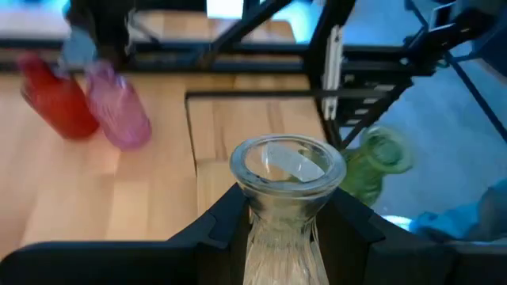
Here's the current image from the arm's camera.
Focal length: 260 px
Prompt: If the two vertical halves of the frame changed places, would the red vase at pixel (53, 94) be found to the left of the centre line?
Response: No

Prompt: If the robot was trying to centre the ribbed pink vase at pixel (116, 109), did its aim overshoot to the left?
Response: No

